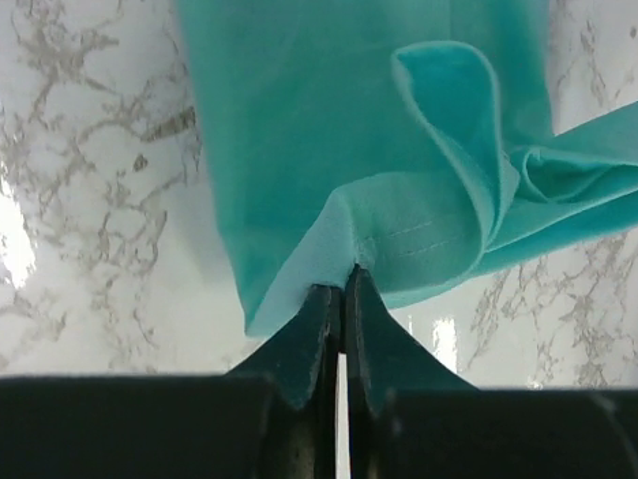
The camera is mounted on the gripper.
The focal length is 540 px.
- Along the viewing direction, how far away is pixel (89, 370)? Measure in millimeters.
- 266mm
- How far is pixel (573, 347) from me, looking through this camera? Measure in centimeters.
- 40.5cm
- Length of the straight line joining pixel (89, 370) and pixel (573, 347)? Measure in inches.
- 13.3in
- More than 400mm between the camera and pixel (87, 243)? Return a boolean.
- False
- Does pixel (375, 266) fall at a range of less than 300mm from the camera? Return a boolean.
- True
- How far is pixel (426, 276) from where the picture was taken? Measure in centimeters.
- 16.6cm
